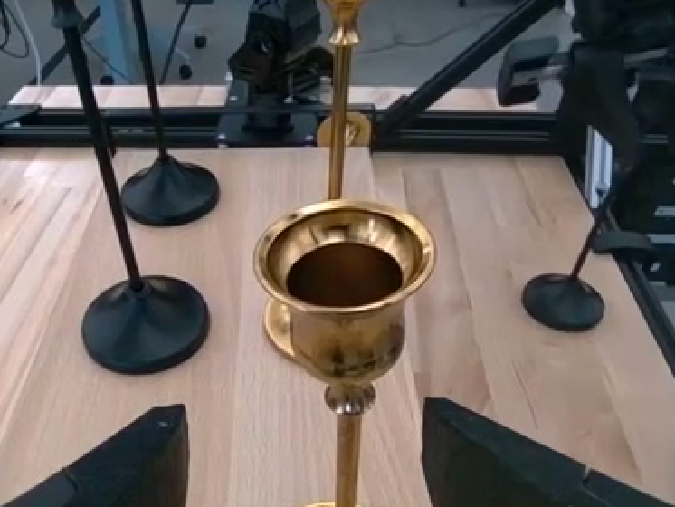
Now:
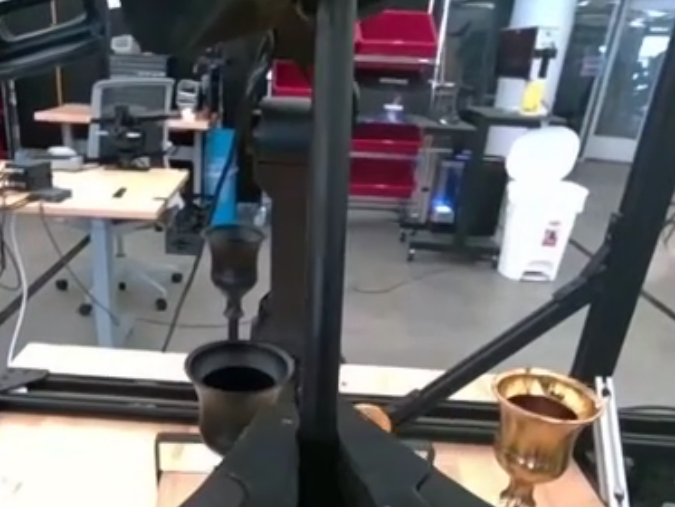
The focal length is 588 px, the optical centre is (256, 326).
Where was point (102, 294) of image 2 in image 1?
[119, 60]
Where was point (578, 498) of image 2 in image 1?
[559, 193]
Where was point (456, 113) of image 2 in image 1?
out of view
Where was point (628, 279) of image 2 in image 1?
out of view
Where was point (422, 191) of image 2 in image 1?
out of view
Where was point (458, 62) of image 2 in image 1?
out of view
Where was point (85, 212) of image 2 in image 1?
out of view
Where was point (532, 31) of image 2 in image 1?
out of view
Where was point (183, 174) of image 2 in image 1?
out of view
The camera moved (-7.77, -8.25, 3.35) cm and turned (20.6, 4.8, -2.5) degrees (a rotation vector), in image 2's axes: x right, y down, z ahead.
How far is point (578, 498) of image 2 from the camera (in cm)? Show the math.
Match in image 1: (559, 193)
Lens distortion: small
With the camera's turn undone = (559, 193) rotated by (-20.6, -4.8, 2.5) degrees = (496, 420)
Disparity in x = 496 - 578 = -82 px
Pixels from centre = 496 - 256 = 240 px
Depth = (focal length * move right - pixels from centre * move ahead) / disparity = (588 * (-7.77) - 240 * 3.35) / (-82) = (-4568.76 - 804) / (-82) = -5372.76 / (-82) = 65.5 cm
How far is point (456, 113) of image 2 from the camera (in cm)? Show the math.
Match in image 1: out of view, so can't triangulate
Estimated depth ≈ 436.8 cm
